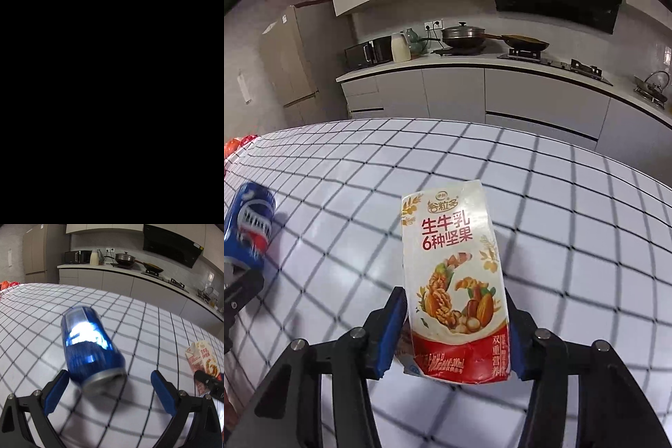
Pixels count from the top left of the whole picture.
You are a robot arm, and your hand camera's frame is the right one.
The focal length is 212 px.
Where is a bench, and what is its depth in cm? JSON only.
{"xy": [585, 224], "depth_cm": 14.8}
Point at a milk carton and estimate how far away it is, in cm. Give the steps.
Pixel: (455, 276)
Endpoints: (405, 286), (503, 280)
Size in pixels = sqrt((503 - 405)**2 + (286 - 280)**2) = 98 px
Real size ~ 4.7 cm
Distance from the camera = focal length * real size / size in pixels = 212 * 4.7 / 98 = 10.2 cm
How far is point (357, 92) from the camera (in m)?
1.35
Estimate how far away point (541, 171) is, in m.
0.19
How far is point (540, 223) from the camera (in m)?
0.15
